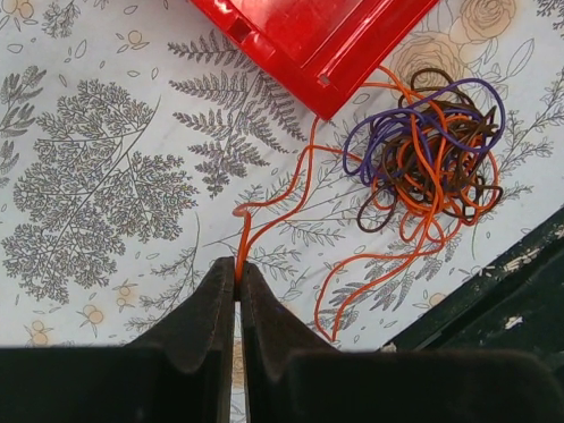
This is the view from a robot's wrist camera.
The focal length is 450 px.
Find the real distance, not the image one, between the spot at column 341, row 295 and the spot at column 453, row 99. (in inches)
Answer:
Somewhere around 5.2 inches.
Find the real distance, not the image one, between the spot at column 535, row 180 and the spot at column 491, row 297. (in inches)
Answer:
Somewhere around 3.2 inches.
Find the real distance, not the image one, between the spot at column 387, row 175 and the spot at column 279, row 0. (in inches)
Answer:
Somewhere around 4.3 inches.
Distance of the spot at column 535, row 180 from the lens, in inches?
Answer:
Roughly 10.5 inches.
